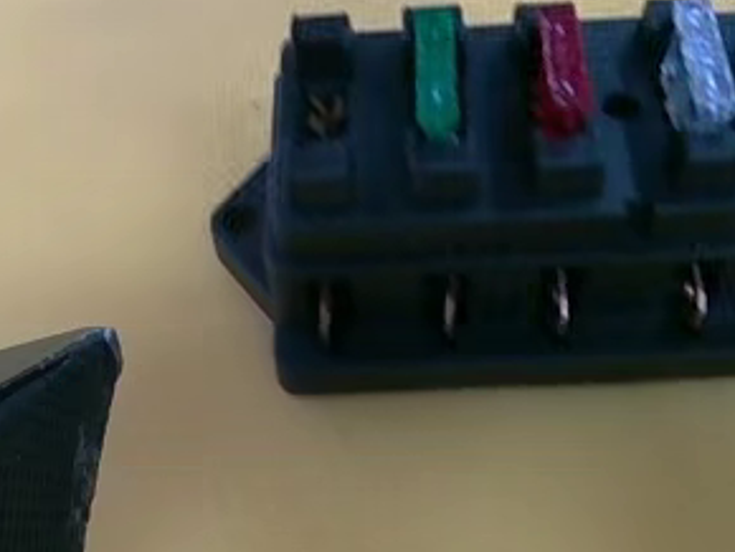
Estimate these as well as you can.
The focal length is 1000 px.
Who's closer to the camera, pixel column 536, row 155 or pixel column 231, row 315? Pixel column 536, row 155.
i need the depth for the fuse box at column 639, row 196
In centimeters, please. 12.6 cm.
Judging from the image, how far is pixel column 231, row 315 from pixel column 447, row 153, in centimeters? 4.6 cm.
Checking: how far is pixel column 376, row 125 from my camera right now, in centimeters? 13.4 cm.
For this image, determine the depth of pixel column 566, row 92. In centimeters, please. 12.7 cm.
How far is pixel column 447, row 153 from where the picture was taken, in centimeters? 12.6 cm.
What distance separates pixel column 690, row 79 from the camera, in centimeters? 12.5 cm.
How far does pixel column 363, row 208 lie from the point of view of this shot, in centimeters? 12.7 cm.
